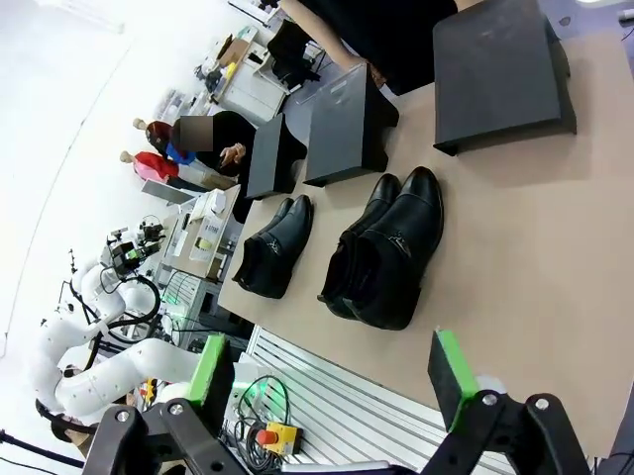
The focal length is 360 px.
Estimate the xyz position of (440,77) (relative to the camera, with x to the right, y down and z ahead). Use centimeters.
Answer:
(19.8, -26.9, 51.6)

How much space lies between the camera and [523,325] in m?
0.368

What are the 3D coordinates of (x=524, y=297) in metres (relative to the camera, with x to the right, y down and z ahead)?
(0.248, 0.064, 0.380)

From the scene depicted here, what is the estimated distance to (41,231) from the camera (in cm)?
380.2

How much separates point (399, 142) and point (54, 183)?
195.30 inches

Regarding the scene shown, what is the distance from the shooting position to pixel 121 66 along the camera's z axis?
4219mm

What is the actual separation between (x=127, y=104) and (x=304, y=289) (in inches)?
196.00

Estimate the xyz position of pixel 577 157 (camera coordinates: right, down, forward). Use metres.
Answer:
(0.334, -0.111, 0.369)

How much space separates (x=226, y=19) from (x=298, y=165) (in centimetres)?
526.2

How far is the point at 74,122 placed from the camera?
400.7 cm

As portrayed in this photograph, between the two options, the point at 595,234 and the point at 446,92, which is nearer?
the point at 595,234

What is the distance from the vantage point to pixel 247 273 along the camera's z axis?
85.0cm

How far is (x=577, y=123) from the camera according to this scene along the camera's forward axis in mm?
379

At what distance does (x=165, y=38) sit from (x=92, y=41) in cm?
114.5

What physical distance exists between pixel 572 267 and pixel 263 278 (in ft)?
2.103

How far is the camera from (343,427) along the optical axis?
0.713m

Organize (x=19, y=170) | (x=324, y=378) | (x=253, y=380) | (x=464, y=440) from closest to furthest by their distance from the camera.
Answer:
(x=464, y=440)
(x=324, y=378)
(x=253, y=380)
(x=19, y=170)

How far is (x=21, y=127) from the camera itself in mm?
3515

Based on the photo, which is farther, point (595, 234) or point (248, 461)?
point (248, 461)

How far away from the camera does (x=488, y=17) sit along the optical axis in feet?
1.397

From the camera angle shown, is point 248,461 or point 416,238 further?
point 248,461

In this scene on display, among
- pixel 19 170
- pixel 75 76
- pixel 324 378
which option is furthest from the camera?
pixel 75 76

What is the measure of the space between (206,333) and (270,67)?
310.5 centimetres
